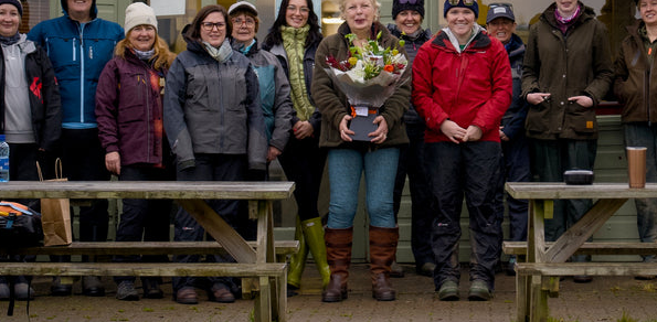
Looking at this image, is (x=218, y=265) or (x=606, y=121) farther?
(x=606, y=121)

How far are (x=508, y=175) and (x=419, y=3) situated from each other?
148 centimetres

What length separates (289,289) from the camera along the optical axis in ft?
24.8

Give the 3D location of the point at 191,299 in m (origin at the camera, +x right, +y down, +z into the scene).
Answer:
(-0.88, 0.89, 7.07)

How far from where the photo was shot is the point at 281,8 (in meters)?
7.78

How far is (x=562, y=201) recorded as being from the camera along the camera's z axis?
7930 mm

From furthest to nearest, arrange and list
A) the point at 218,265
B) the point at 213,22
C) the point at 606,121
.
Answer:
the point at 606,121 > the point at 213,22 > the point at 218,265

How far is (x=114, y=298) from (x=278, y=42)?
210cm

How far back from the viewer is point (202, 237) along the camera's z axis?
7.47m

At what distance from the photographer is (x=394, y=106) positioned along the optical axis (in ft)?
22.8

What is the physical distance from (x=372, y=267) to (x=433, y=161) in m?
0.82

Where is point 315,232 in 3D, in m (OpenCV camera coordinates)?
(-0.09, 0.49, 7.45)

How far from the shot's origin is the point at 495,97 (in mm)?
6864

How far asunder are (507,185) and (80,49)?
139 inches

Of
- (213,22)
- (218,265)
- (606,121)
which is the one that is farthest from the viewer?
(606,121)

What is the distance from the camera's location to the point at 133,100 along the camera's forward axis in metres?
7.35

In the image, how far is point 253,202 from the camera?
17.7 ft

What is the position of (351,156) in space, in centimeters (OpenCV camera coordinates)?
(15, -3, 701)

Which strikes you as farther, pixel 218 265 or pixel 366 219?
pixel 366 219

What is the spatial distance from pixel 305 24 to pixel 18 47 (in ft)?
6.47

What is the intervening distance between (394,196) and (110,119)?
7.18 ft

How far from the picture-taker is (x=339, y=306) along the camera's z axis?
22.6ft

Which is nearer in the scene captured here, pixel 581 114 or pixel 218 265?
pixel 218 265
